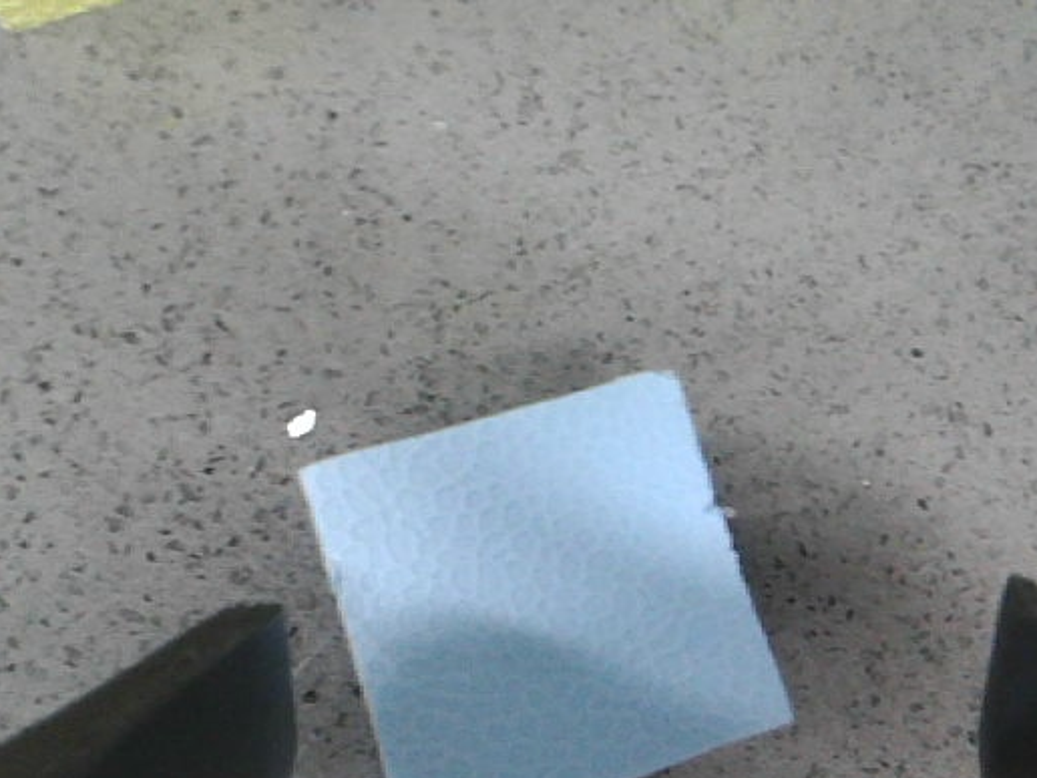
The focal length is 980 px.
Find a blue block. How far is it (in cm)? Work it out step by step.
Pixel: (559, 642)
Edges: (357, 668), (731, 543)
Span in the image = sqrt((731 - 357)**2 + (668 - 543)**2) = 394 px
Real span ~ 5.8 cm
Distance = focal length * real span / span in the image = 980 * 5.8 / 394 = 14.4 cm
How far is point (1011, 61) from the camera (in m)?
0.256
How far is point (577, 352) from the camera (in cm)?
21.8
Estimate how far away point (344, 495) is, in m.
0.143
